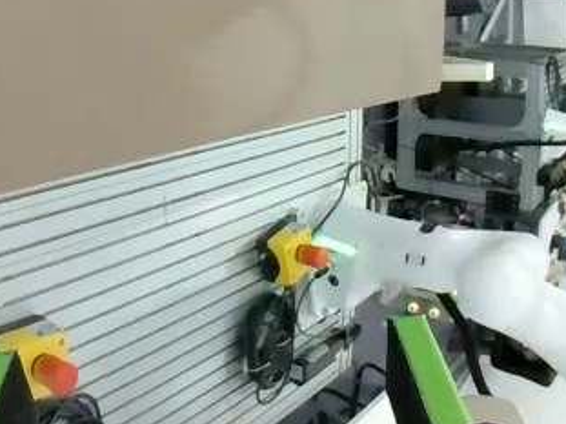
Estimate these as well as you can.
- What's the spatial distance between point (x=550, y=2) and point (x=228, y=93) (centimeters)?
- 369.3 cm.
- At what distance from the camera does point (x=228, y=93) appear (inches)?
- 28.7 in.
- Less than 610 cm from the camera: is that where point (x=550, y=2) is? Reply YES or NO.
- YES.
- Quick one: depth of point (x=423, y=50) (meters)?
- 1.137 m.
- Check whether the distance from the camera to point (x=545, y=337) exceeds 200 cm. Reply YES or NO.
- NO.
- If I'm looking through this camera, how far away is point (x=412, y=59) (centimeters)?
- 110.2 cm.
